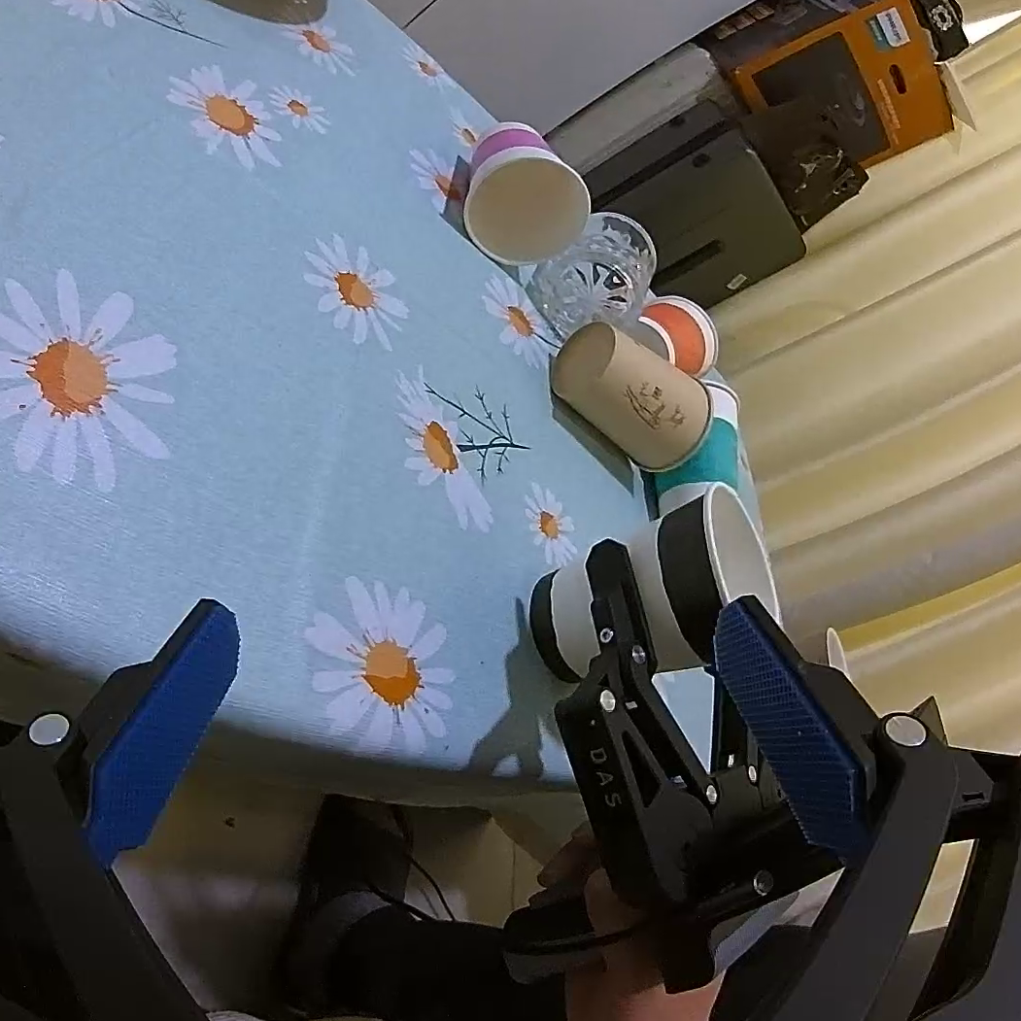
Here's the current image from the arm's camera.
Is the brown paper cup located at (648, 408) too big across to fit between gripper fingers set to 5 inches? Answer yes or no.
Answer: no
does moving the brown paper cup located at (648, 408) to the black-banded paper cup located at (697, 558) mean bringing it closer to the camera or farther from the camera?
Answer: closer
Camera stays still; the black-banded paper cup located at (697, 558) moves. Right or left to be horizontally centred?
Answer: left
